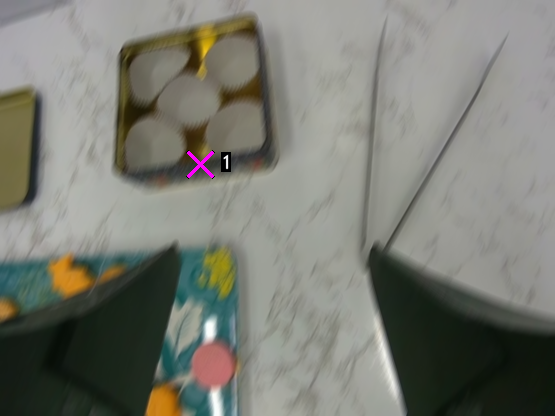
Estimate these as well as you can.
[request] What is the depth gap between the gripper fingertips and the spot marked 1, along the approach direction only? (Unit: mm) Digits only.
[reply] 179
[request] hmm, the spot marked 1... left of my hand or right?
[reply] left
